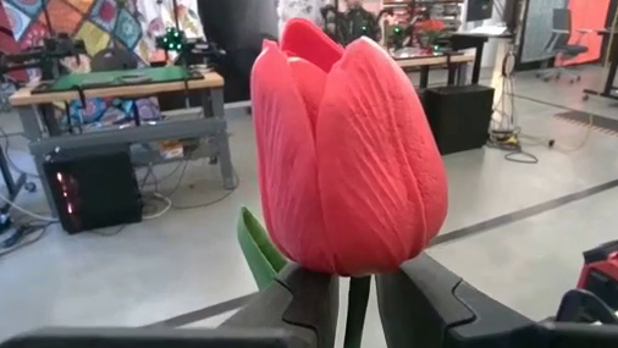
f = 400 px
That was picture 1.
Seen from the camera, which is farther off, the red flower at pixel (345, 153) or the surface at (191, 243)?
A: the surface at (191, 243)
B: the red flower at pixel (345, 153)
A
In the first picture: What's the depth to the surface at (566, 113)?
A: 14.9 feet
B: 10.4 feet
A
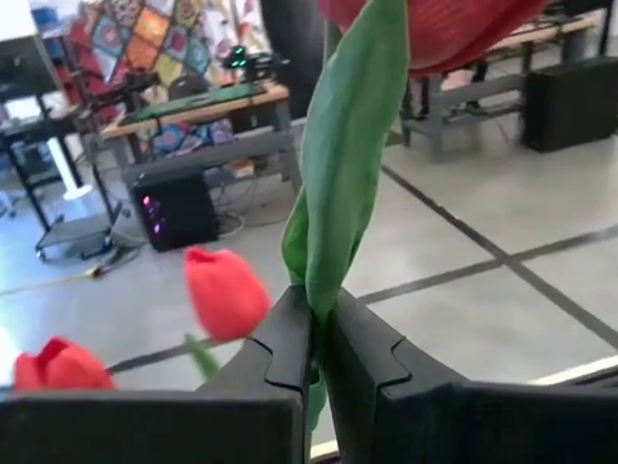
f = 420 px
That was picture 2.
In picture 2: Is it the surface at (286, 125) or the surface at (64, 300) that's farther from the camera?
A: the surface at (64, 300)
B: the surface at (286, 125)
B
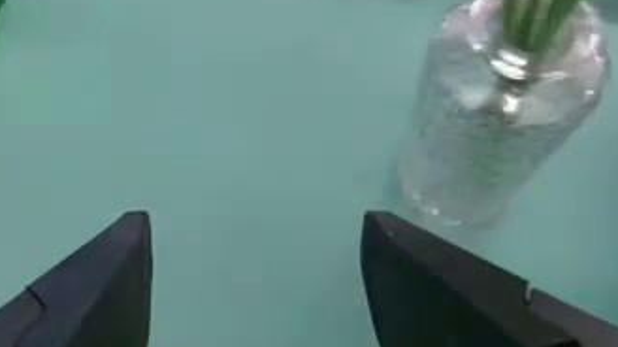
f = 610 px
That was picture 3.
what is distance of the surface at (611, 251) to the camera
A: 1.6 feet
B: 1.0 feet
B
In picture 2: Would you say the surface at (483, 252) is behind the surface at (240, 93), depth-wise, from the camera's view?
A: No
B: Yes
A
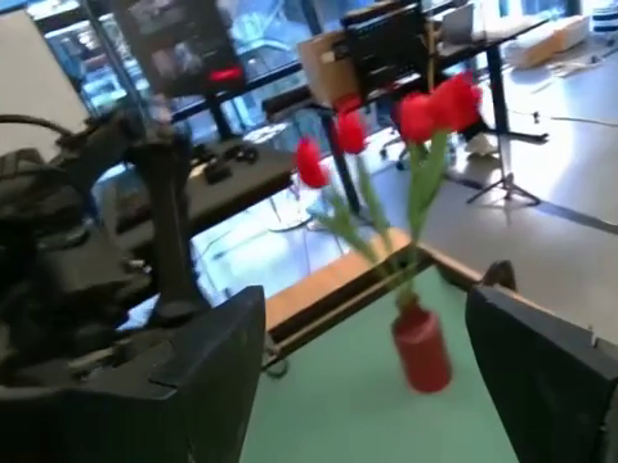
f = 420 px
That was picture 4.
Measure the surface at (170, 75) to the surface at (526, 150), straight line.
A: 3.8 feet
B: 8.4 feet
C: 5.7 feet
B
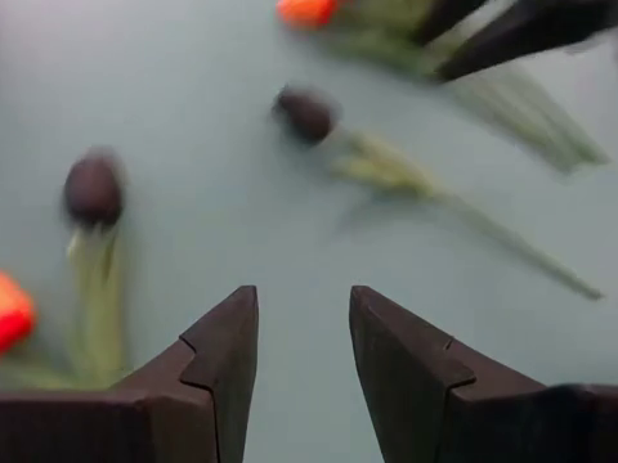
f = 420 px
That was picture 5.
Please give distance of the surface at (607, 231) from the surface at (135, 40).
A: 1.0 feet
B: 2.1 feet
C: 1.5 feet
C
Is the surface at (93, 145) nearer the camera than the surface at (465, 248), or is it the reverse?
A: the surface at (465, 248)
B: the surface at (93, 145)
B
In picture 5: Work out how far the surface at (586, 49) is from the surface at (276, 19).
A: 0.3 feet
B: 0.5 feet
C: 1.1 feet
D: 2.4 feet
C
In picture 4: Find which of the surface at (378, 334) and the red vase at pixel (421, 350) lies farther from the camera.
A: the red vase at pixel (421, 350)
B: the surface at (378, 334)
B
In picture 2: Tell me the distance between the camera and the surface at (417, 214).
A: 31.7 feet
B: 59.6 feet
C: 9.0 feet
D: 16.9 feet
C
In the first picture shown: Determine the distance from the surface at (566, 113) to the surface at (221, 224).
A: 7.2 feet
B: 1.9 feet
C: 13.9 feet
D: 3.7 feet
C
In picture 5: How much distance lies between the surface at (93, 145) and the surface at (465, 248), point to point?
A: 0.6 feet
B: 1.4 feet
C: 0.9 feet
C
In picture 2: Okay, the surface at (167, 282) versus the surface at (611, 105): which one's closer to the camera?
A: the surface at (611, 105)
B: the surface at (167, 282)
B
